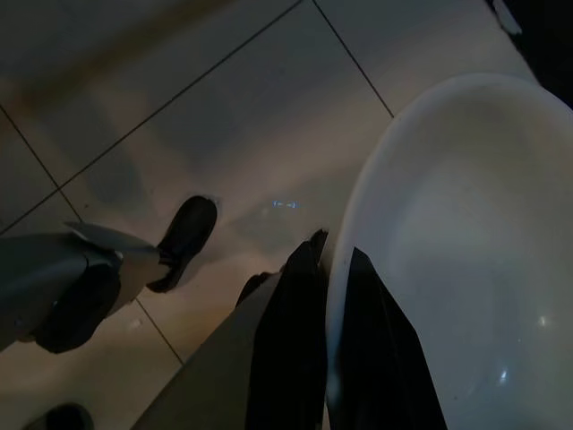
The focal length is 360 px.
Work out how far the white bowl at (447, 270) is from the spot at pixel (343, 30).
Estimated: 60.4cm.
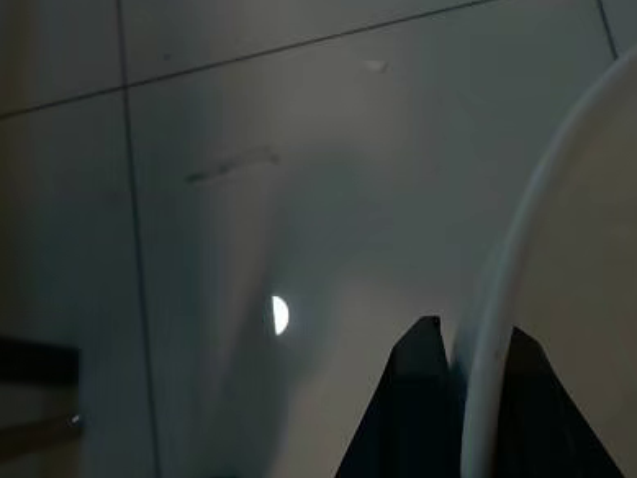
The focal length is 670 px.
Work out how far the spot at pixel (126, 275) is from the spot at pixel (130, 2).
Estimated: 37.3cm.
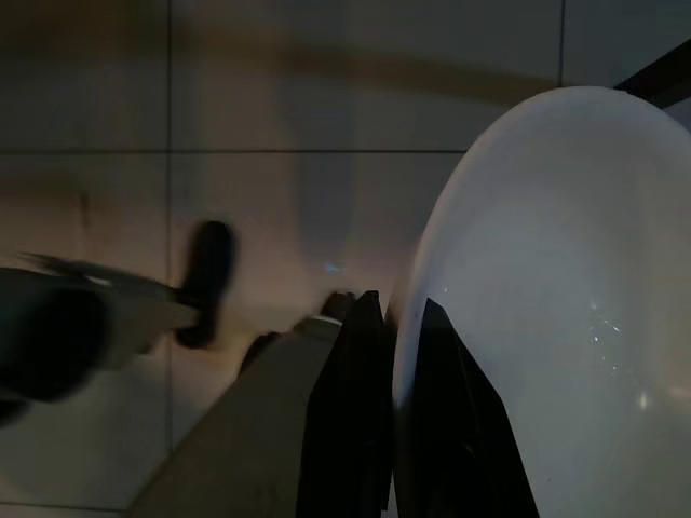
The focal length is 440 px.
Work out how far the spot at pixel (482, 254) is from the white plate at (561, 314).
Estimated: 4.0cm.
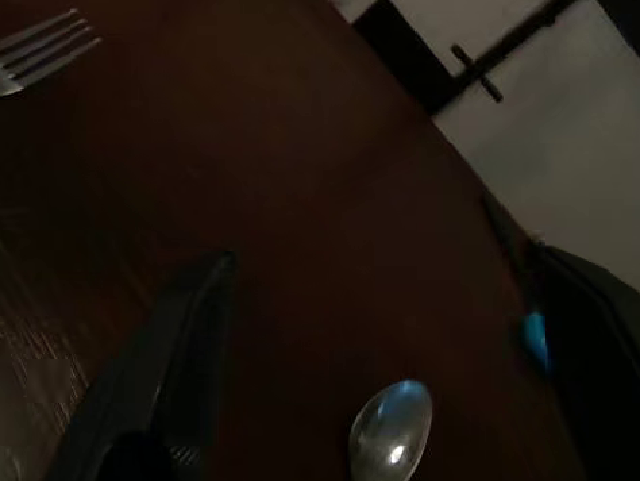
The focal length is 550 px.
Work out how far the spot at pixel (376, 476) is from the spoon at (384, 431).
Estimated: 2.0cm.
